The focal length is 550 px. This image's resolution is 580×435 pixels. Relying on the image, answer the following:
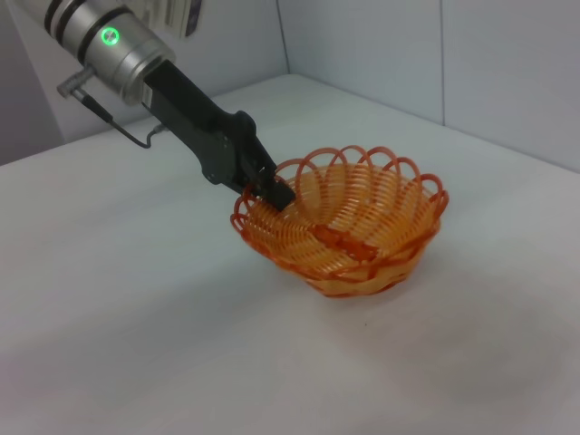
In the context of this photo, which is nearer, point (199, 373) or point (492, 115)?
point (199, 373)

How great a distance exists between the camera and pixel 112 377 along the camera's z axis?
15.84 inches

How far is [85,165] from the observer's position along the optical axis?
30.31 inches

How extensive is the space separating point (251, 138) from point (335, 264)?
12.2 centimetres

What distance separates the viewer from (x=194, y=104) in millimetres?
418

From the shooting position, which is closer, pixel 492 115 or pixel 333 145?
pixel 492 115

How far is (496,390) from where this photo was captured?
0.34 m

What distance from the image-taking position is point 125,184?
0.69 meters

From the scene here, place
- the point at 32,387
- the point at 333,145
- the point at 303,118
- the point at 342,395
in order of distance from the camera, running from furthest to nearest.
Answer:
the point at 303,118
the point at 333,145
the point at 32,387
the point at 342,395

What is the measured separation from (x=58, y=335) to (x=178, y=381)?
0.13 m

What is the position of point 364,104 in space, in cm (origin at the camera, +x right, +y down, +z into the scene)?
(9.9, -16.4, 79.0)

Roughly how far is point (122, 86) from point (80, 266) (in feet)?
0.70

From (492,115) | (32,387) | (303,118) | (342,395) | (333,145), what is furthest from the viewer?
(303,118)

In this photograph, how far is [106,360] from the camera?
16.53 inches

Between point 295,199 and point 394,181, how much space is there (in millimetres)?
86

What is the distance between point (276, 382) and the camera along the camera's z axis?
1.217 feet

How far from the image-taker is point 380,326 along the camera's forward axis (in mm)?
401

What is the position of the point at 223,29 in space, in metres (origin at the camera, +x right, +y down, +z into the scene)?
(-0.119, -0.312, 0.909)

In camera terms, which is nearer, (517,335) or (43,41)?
(517,335)

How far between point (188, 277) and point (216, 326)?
0.08 meters

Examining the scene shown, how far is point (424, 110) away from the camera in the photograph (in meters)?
0.70

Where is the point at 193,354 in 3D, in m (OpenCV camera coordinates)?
(-0.076, 0.101, 0.408)

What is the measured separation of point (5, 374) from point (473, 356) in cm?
34.5
